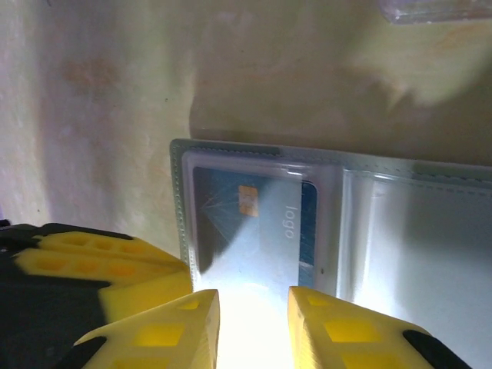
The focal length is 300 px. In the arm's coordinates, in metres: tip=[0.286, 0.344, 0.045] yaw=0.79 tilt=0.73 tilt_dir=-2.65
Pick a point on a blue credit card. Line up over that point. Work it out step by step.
Blue credit card: at (264, 214)
Spot straight below the gripper: (288, 275)
Offset right in the image ≈ -0.010 m
Offset up in the image ≈ 0.021 m
Image right, in the arm's axes = (cos(yaw), sin(yaw)) = (cos(0.79), sin(0.79)) = (0.704, 0.710)
Image up, in the arm's axes = (-sin(yaw), cos(yaw)) = (-0.710, 0.704)
Move = offset right · image right + offset up · image up = -0.010 · (0.704, 0.710) + 0.021 · (-0.710, 0.704) = (-0.022, 0.008) m
Target = tip + move = (0.286, 0.344) + (-0.022, 0.008) = (0.264, 0.352) m
Length of the move = √((-0.022)² + 0.008²) = 0.023 m
Lined up before moving (within 0.02 m)? 0.023 ≥ 0.02, so no
